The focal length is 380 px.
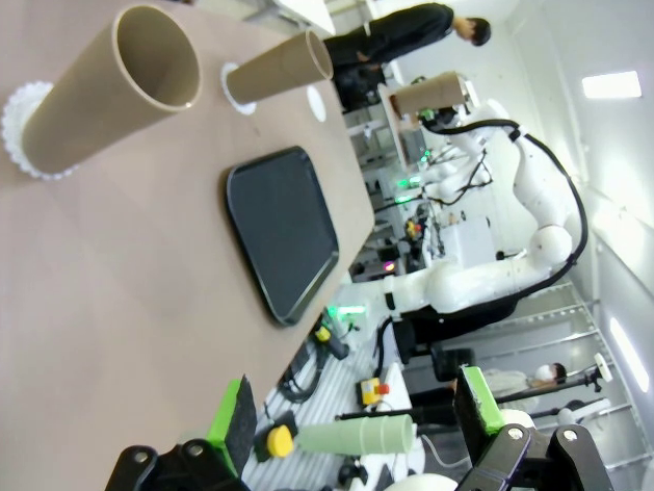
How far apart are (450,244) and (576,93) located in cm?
241.2

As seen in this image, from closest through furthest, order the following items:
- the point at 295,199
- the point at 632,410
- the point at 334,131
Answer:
the point at 295,199 < the point at 334,131 < the point at 632,410

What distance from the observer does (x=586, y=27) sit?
8.150 feet

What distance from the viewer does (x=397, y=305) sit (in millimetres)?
1084

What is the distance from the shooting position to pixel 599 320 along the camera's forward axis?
354.1 centimetres

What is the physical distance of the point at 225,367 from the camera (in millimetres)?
444

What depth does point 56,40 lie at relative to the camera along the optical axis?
0.279 m

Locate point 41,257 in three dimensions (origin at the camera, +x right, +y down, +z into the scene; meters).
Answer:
(-0.240, 0.009, 0.254)

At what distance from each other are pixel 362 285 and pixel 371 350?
342 mm

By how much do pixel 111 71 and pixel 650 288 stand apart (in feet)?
12.485

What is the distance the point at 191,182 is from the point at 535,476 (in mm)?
468

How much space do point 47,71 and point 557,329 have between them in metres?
4.598

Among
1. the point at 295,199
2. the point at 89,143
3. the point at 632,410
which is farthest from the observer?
the point at 632,410

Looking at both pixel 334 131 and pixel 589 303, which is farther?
pixel 589 303

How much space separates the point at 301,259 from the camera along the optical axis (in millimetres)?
689

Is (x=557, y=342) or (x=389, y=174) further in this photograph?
(x=557, y=342)

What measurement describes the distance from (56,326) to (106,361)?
60 millimetres

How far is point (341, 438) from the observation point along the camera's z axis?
0.763 meters

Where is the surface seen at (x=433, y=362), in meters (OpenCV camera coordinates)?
(0.947, 1.042, 3.190)

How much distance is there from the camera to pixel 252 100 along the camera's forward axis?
598 millimetres

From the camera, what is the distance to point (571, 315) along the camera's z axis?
3760mm

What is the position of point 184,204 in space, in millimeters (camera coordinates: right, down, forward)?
(-174, -51, 442)

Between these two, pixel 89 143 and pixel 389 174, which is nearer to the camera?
pixel 89 143
